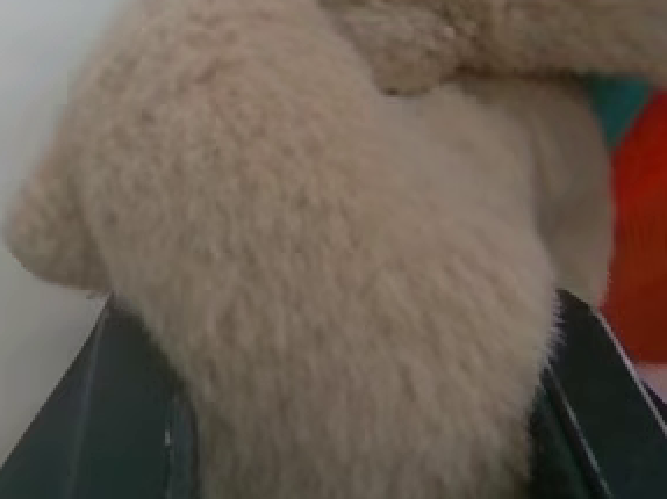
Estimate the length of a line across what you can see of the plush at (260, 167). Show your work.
Physical span ≈ 4.6 cm
Endpoints: (74, 87), (553, 294)
Span in the image = sqrt((553 - 74)^2 + (294 - 87)^2) = 522 px
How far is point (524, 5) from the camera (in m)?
0.087
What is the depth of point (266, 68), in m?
0.077
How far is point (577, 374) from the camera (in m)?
0.068
